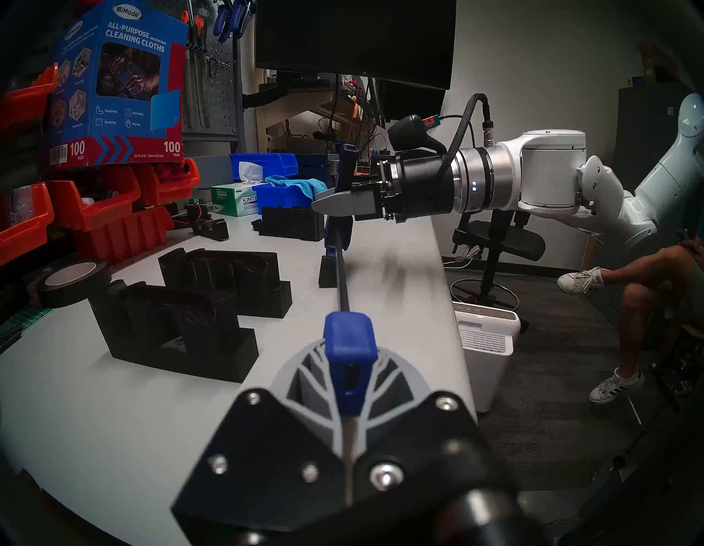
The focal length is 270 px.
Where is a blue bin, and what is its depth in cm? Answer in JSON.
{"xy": [270, 196], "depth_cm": 67.7}
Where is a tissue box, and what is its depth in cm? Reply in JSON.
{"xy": [233, 199], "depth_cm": 67.5}
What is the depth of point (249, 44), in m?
0.94
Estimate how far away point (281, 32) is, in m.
0.59
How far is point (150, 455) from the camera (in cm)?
12.7
